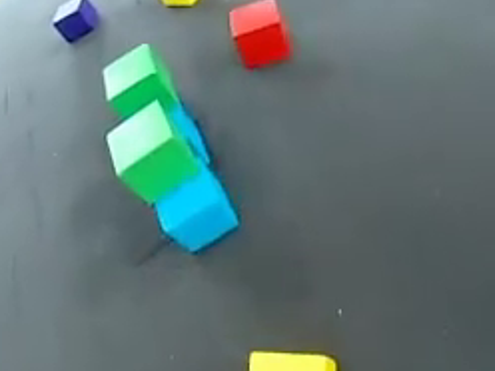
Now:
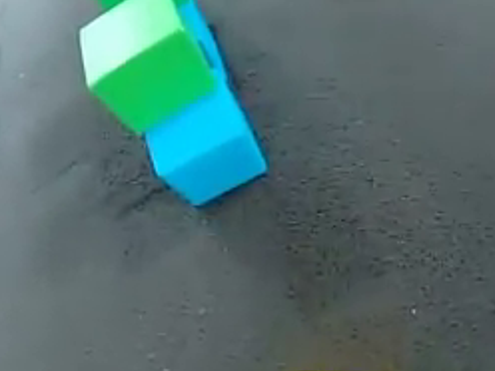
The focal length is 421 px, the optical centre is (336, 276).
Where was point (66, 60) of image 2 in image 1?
[92, 146]
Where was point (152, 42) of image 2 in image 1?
[157, 146]
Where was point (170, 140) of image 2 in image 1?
[172, 207]
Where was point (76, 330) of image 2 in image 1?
[108, 345]
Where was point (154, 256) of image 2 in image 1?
[165, 289]
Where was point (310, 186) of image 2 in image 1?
[269, 234]
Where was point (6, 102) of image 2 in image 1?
[42, 178]
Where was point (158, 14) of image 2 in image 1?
[158, 125]
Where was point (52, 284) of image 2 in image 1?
[89, 313]
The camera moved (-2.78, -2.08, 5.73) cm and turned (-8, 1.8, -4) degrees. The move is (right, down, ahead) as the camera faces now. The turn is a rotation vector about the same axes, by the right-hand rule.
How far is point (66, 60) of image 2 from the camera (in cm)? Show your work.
In image 1: (92, 146)
Lens distortion: too large to triangulate
Depth: about 16.5 cm
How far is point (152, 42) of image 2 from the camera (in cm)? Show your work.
In image 1: (157, 146)
Lens distortion: too large to triangulate
Depth: about 8.9 cm
